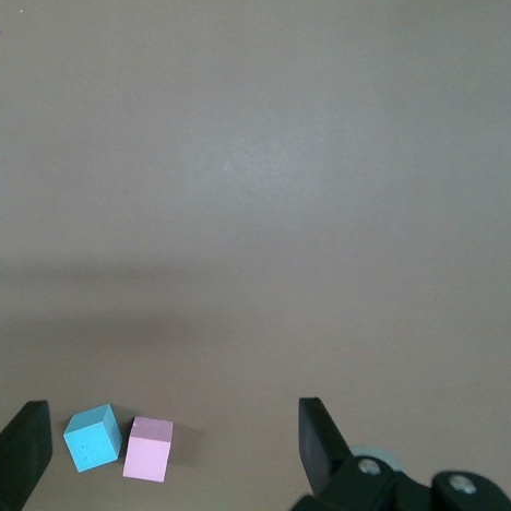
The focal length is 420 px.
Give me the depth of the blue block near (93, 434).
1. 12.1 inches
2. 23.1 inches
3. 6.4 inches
2.
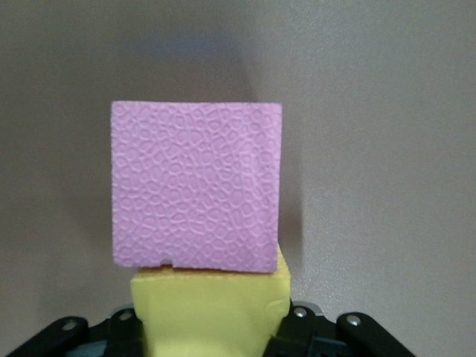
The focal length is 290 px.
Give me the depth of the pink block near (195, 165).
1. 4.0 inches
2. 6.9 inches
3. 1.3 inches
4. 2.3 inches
1.
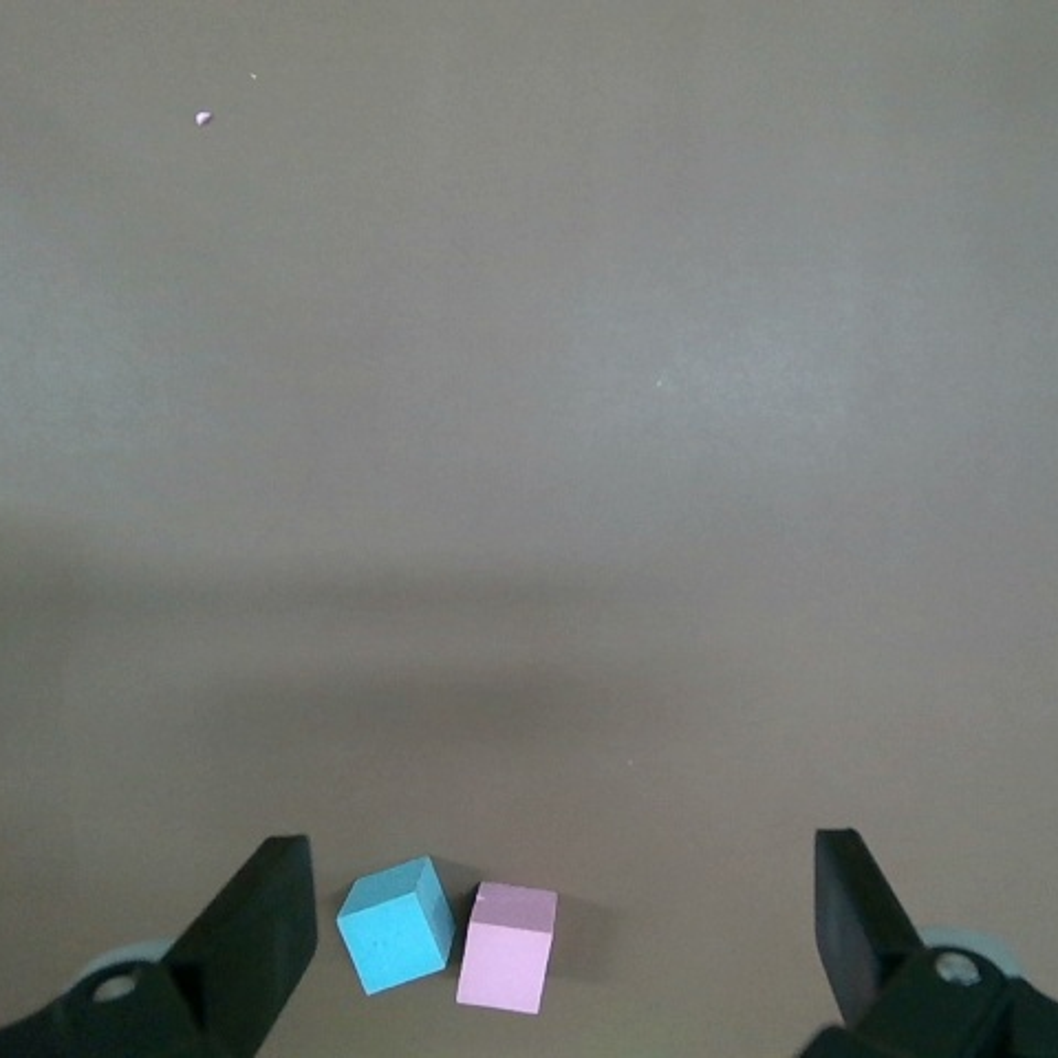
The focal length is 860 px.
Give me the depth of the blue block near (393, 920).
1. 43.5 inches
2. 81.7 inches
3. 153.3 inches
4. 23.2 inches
4.
